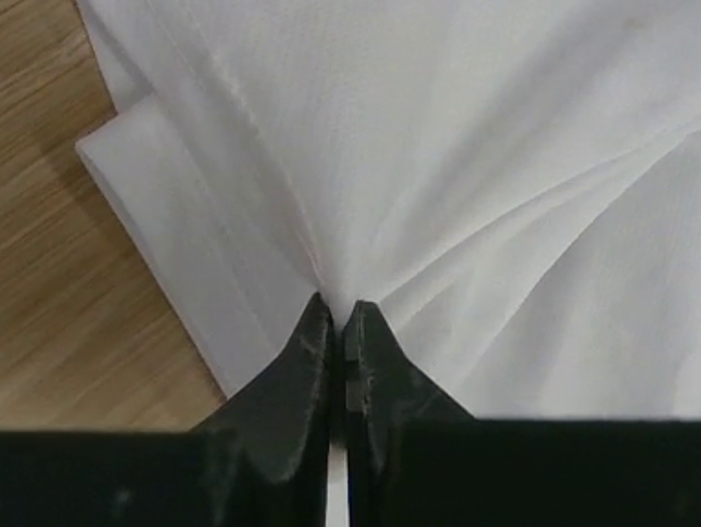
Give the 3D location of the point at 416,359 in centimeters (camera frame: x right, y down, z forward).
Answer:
(1.6, 2.4, 18.1)

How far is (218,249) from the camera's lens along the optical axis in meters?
0.17

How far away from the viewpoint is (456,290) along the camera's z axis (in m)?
0.18

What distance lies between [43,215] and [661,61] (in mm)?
156

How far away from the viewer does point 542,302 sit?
0.645 ft

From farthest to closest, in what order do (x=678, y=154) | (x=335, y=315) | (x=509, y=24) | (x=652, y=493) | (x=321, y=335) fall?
(x=678, y=154) > (x=509, y=24) > (x=335, y=315) > (x=321, y=335) > (x=652, y=493)

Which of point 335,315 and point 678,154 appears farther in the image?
point 678,154

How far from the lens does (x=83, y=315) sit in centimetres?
16.2

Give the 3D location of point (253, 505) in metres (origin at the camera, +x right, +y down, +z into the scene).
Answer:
(-0.006, 0.014, 0.043)

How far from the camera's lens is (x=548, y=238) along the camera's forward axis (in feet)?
0.61

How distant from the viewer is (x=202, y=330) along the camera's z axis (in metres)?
0.17

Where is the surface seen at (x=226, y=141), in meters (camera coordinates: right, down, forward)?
(-0.027, -0.027, 0.157)

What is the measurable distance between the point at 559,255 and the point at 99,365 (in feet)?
0.39

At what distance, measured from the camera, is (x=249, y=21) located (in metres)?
0.15

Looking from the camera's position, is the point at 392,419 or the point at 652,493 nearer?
the point at 652,493

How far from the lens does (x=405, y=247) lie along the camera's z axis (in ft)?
0.55

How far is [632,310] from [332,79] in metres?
0.11

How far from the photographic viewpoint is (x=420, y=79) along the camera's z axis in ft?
0.55

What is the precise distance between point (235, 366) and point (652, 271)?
0.383 feet

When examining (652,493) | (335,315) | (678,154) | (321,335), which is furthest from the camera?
(678,154)

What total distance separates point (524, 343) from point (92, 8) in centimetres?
13.5

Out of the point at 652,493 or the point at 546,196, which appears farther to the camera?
the point at 546,196

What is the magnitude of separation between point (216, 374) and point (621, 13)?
0.452 ft
